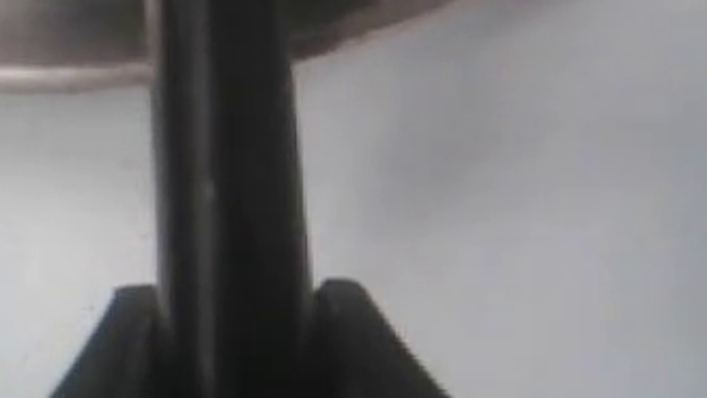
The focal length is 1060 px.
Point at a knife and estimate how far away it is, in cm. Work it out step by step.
Position in the image: (218, 54)
Opposite edges: (154, 45), (285, 39)
Size in pixels = sqrt((285 - 154)**2 + (45 - 39)**2) = 131 px
Physical size ~ 1.3 cm
Distance from the camera = focal length * physical size / size in pixels = 1060 * 1.3 / 131 = 10.5 cm
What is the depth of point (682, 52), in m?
0.144
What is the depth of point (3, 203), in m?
0.156
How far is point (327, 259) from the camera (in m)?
0.153
